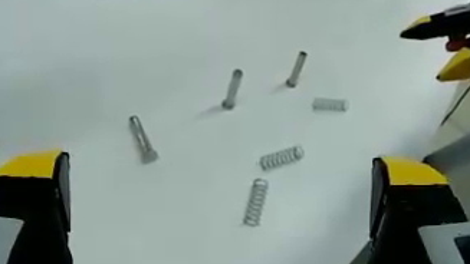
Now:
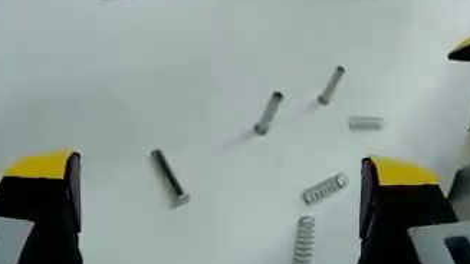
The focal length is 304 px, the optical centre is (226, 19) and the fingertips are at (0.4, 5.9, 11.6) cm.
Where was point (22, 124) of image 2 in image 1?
[22, 102]
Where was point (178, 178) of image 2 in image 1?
[150, 139]
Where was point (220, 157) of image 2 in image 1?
[190, 126]
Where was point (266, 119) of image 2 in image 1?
[231, 95]
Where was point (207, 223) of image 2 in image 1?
[173, 180]
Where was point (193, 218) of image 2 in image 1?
[160, 175]
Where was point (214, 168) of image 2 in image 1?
[184, 135]
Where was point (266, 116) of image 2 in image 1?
[231, 93]
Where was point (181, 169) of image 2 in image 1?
[153, 133]
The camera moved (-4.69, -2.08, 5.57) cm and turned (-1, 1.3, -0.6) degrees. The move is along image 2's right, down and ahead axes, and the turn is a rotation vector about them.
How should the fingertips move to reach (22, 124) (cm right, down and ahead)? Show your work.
In image 1: (22, 102)
Lens distortion: too large to triangulate
Depth by eye ≈ 25.0 cm
Right of the camera ≈ -21.2 cm
Down from the camera ≈ 10.8 cm
Offset = (right, down, depth) - fingertips = (-21.2, 10.8, 25.0) - (0.4, 5.9, 11.6) = (-21.6, 4.9, 13.4) cm
Between the fingers? no
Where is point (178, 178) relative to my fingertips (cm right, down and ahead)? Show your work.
In image 1: (150, 139)
Lens distortion: too large to triangulate
Depth by eye ≈ 25.3 cm
Right of the camera ≈ -4.5 cm
Down from the camera ≈ 14.8 cm
Offset = (right, down, depth) - fingertips = (-4.5, 14.8, 25.3) - (0.4, 5.9, 11.6) = (-4.9, 8.9, 13.7) cm
Between the fingers? no
